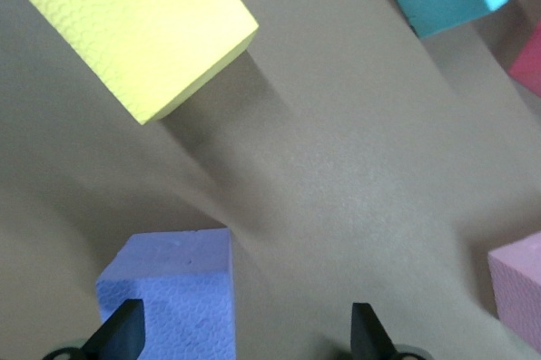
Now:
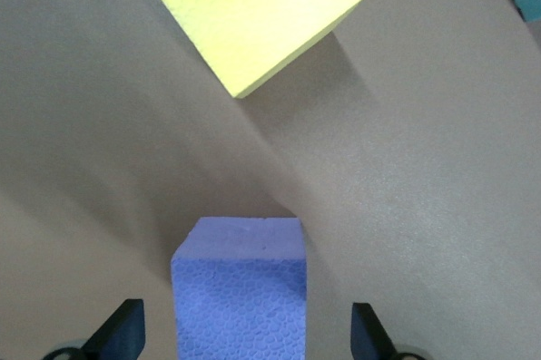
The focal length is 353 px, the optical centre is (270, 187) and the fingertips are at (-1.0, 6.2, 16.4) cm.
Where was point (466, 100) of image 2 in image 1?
[374, 109]
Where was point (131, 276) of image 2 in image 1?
[64, 299]
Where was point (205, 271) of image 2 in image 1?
[130, 291]
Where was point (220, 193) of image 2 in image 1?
[149, 209]
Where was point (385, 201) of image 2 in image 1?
[309, 206]
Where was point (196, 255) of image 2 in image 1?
[121, 275]
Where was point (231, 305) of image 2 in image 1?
[159, 321]
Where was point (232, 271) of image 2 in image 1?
[158, 288]
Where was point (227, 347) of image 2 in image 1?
out of view
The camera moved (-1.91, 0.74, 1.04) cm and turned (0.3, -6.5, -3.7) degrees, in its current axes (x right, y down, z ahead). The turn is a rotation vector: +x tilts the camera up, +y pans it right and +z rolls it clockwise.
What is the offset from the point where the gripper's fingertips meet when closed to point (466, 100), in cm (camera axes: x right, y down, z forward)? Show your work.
Match in image 1: (374, 109)
Lens distortion: small
Without the rotation = (374, 109) rotated by (-0.3, 6.5, 3.7) degrees = (424, 116)
Parallax in x = 424 − 466 = -42 px
Pixels from centre = 424 − 270 = 154 px
Depth = (focal length × move right − pixels from centre × move ahead) ÷ parallax = (353 × (-1.91) − 154 × 1.04) ÷ (-42) = (-674.23 − 160.16) ÷ (-42) = -834.39 ÷ (-42) = 19.9 cm
Right of the camera = (x − centre x) × depth ÷ focal length = (466 − 270) × 19.9 ÷ 353 = 11.0 cm
Down from the camera = (y − centre y) × depth ÷ focal length = (100 − 187) × 19.9 ÷ 353 = -4.9 cm
From the fingertips = (right, down, depth) − fingertips = (11.0, -4.9, 19.9) − (-1.0, 6.2, 16.4) = (12.0, -11.1, 3.5) cm
Is that point where the fingertips would close? no
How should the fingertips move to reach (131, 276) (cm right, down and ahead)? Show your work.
Match in image 1: (64, 299)
Lens distortion: small
Without the rotation = (64, 299) rotated by (-0.3, 6.5, 3.7) degrees = (108, 283)
Parallax in x = 108 − 131 = -23 px
Pixels from centre = 108 − 270 = -162 px
Depth = (focal length × move right − pixels from centre × move ahead) ÷ parallax = (353 × (-1.91) − (-162) × 1.04) ÷ (-23) = (-674.23 − (-168.48)) ÷ (-23) = -505.75 ÷ (-23) = 22.0 cm
Right of the camera = (x − centre x) × depth ÷ focal length = (131 − 270) × 22.0 ÷ 353 = -8.7 cm
Down from the camera = (y − centre y) × depth ÷ focal length = (276 − 187) × 22.0 ÷ 353 = 5.5 cm
From the fingertips = (right, down, depth) − fingertips = (-8.7, 5.5, 22.0) − (-1.0, 6.2, 16.4) = (-7.7, -0.7, 5.6) cm
Is that point where the fingertips would close? no
